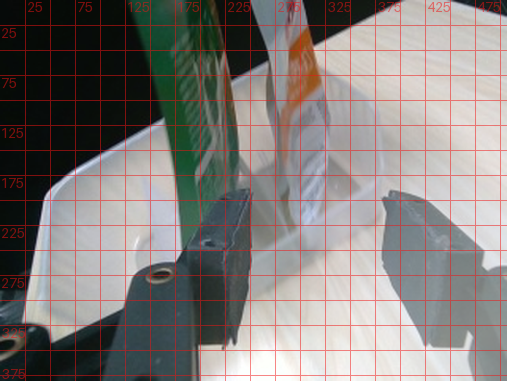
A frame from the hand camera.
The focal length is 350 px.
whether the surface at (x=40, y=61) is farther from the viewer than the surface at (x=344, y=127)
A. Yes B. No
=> A. Yes
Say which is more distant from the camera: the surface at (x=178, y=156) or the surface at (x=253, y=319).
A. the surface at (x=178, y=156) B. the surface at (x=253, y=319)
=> B. the surface at (x=253, y=319)
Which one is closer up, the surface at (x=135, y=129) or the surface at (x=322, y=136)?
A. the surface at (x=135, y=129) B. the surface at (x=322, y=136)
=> B. the surface at (x=322, y=136)
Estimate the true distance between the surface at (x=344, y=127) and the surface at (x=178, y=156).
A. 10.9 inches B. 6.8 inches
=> B. 6.8 inches
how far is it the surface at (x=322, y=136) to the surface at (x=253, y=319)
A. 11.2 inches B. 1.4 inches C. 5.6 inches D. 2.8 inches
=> C. 5.6 inches
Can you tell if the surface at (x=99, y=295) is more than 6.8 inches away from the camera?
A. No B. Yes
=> B. Yes
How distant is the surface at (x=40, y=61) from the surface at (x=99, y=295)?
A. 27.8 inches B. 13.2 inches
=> A. 27.8 inches
